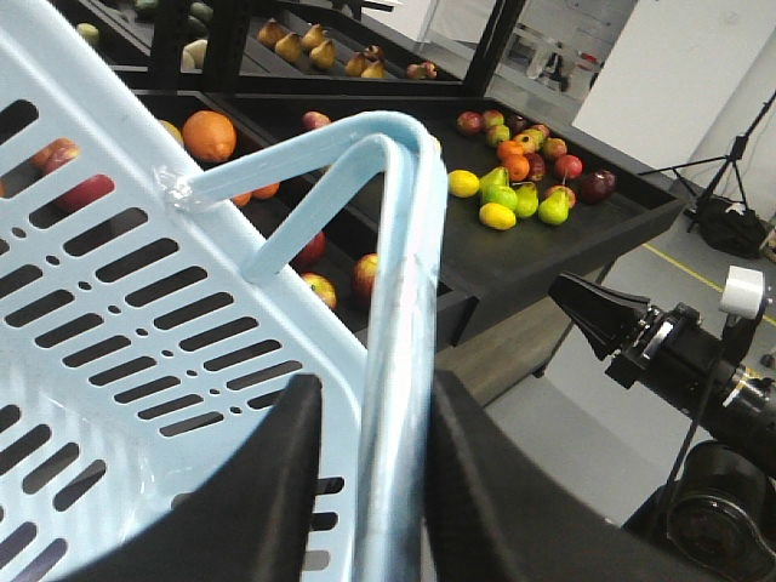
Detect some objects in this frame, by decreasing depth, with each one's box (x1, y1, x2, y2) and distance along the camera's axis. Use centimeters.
- brown pear: [301, 23, 326, 52]; 193.2 cm
- brown pear: [346, 52, 369, 78]; 188.2 cm
- brown pear: [360, 61, 386, 79]; 185.9 cm
- brown pear: [257, 18, 286, 48]; 182.0 cm
- brown pear: [274, 33, 302, 63]; 181.8 cm
- red apple: [456, 110, 485, 136]; 179.4 cm
- red apple: [554, 154, 583, 179]; 170.6 cm
- orange fruit: [496, 139, 525, 160]; 167.7 cm
- orange fruit: [502, 154, 530, 182]; 156.8 cm
- green pear: [513, 182, 540, 218]; 135.8 cm
- yellow lemon: [449, 170, 480, 198]; 135.4 cm
- yellow lemon: [479, 202, 517, 230]; 126.9 cm
- black display tray: [213, 95, 684, 343]; 113.3 cm
- orange fruit: [182, 110, 236, 162]; 107.6 cm

